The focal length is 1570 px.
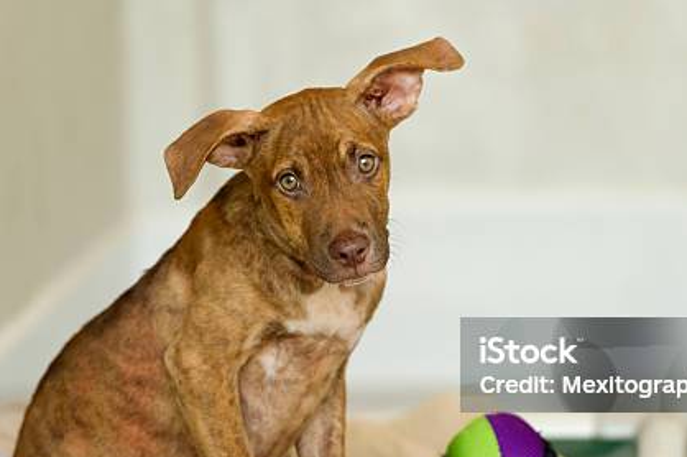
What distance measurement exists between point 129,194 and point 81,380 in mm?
2218

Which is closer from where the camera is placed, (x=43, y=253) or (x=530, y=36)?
(x=43, y=253)

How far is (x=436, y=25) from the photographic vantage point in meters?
4.49

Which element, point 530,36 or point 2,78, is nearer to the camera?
point 2,78

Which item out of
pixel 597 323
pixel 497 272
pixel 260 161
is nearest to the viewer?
pixel 260 161

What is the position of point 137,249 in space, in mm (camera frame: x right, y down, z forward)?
(-582, 58, 4451)

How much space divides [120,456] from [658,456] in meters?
0.97

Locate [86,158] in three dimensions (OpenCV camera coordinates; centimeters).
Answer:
(-66, -18, 403)

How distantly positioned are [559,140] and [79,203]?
1378mm

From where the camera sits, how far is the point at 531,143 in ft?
14.7

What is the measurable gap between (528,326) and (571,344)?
57cm

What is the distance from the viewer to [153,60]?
14.6 ft

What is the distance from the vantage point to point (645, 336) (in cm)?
367

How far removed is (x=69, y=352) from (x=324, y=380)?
0.39 m

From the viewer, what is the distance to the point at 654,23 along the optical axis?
444cm

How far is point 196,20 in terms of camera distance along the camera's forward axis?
14.8ft

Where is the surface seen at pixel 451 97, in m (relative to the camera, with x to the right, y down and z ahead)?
(0.31, -0.37, 4.50)

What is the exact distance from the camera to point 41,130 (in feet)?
11.7

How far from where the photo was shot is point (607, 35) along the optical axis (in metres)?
4.44

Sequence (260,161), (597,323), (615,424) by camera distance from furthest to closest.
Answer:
(597,323) → (615,424) → (260,161)

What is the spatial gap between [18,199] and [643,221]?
1812 millimetres

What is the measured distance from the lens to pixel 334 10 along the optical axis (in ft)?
14.8

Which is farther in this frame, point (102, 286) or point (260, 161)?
point (102, 286)
